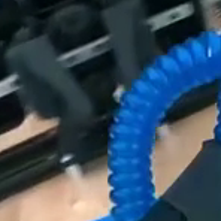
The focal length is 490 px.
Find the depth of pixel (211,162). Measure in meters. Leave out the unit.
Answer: 0.088
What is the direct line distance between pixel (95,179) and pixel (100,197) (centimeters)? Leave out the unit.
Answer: 3.4
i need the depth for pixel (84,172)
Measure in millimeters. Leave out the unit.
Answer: 544
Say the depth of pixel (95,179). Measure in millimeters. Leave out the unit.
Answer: 526
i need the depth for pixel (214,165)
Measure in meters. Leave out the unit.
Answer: 0.087
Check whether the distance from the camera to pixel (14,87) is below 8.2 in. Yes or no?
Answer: No.
